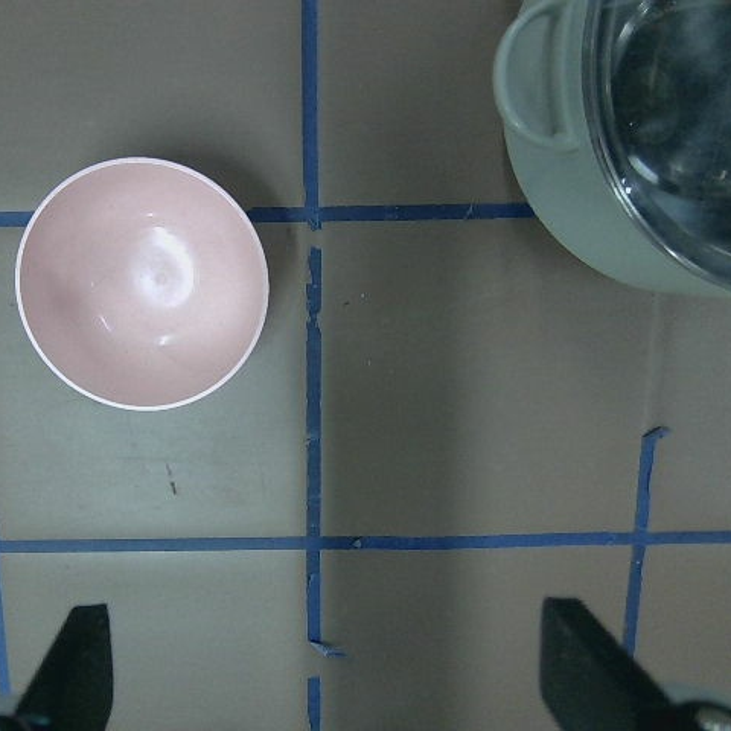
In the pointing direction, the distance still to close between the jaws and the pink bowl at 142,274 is 12.8 in.
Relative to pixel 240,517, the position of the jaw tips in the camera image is lower.
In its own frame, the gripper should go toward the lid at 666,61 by 8.6 in right and 8.1 in up.
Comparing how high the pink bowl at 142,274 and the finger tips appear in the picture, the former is higher.
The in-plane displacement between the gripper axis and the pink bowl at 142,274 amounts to 3.9 in left and 3.3 in up.
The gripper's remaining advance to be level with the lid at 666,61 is 10.9 in.
